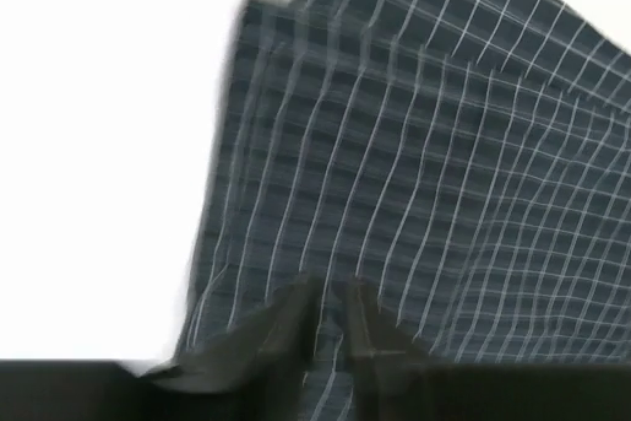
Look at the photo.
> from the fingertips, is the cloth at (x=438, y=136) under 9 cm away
No
